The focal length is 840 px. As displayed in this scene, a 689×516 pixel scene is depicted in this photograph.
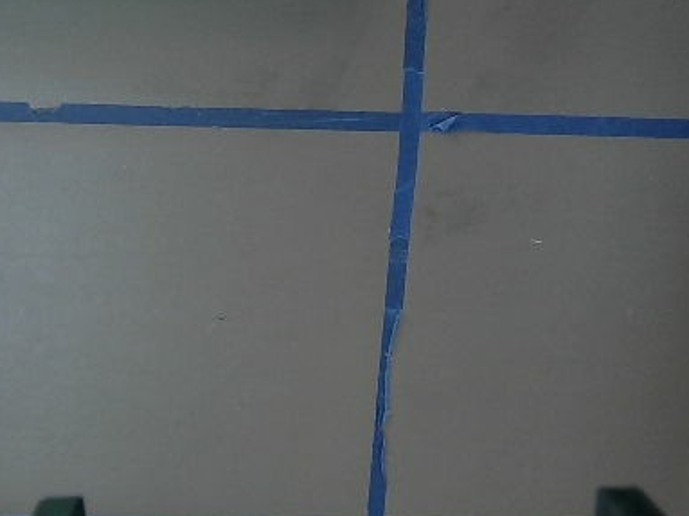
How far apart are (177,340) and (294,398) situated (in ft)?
0.237

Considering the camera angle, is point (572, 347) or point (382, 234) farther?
point (572, 347)

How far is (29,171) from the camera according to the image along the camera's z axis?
40.5 cm

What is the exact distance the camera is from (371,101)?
16.28 inches

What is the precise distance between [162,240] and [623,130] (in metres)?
0.241

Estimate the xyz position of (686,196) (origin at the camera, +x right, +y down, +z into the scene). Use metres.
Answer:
(0.177, -0.032, 0.450)

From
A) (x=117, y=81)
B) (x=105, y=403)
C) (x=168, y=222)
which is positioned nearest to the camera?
(x=117, y=81)

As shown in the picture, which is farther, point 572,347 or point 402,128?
point 572,347

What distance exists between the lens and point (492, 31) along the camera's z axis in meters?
0.409

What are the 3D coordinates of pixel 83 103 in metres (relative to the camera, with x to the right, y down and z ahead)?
(-0.127, -0.076, 0.397)

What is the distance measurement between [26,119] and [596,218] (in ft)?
0.969

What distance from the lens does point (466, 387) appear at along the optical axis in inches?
18.64

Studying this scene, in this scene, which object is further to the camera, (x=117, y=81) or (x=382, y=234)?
(x=382, y=234)

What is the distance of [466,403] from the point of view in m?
0.476

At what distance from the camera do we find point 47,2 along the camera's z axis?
0.379 meters

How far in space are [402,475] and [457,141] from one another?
0.639ft

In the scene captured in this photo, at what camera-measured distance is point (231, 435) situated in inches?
18.39

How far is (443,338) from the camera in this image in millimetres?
462

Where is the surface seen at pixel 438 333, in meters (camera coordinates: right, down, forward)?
(0.050, 0.041, 0.460)

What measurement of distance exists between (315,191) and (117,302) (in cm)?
12.0

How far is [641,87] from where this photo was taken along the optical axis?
42.7 centimetres

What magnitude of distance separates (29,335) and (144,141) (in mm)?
123

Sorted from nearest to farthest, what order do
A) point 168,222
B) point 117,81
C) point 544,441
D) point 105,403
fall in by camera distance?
point 117,81 → point 168,222 → point 105,403 → point 544,441
